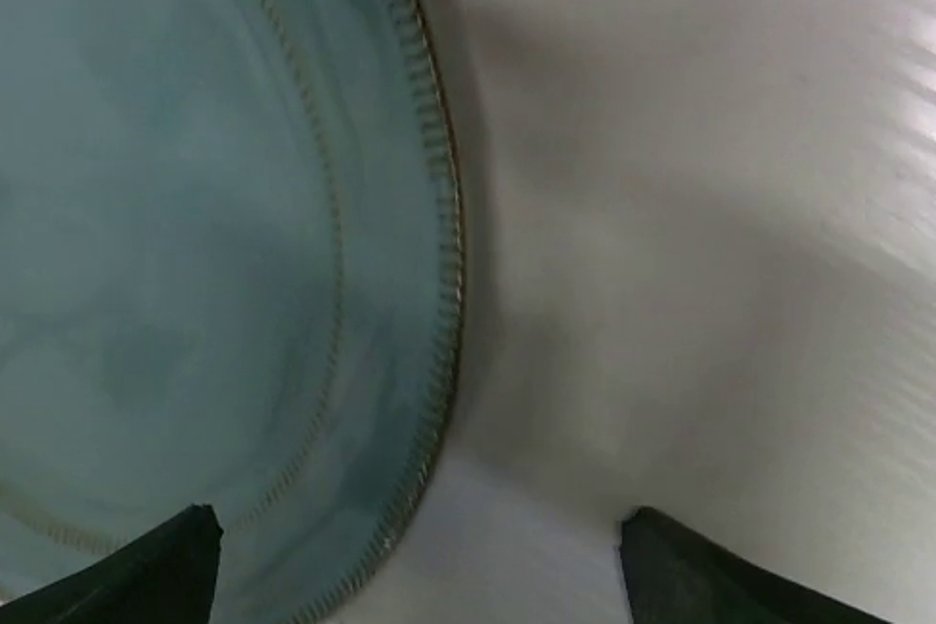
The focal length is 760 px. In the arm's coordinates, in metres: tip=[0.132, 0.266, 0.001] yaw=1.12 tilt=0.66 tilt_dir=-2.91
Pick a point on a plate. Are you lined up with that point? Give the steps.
Plate: pixel (138, 244)
Spot straight below the gripper: (449, 496)
Gap right in the image ≈ -0.077 m
Gap up in the image ≈ 0.049 m
Image right, in the arm's axes = (cos(yaw), sin(yaw)) = (cos(1.12), sin(1.12)) = (0.436, 0.900)
Image up, in the arm's axes = (-sin(yaw), cos(yaw)) = (-0.900, 0.436)
Move = gap right × image right + gap up × image up = -0.077 × (0.436, 0.900) + 0.049 × (-0.900, 0.436) = (-0.078, -0.048) m
Target = tip + move = (0.132, 0.266) + (-0.078, -0.048) = (0.054, 0.218) m
Distance to move = √((-0.078)² + (-0.048)²) = 0.092 m
Lined up (within 0.02 m)? 0.092 ≥ 0.02, so no
